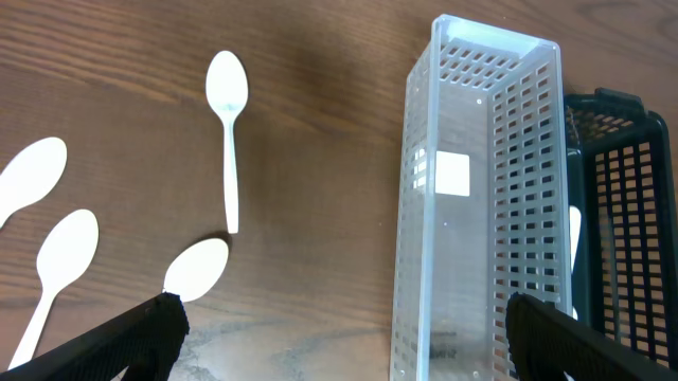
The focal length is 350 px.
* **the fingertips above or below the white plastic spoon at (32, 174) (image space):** below
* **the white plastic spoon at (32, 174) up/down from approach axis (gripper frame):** 0.039 meters down
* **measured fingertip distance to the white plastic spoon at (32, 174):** 0.319 meters
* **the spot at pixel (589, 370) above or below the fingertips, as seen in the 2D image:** below
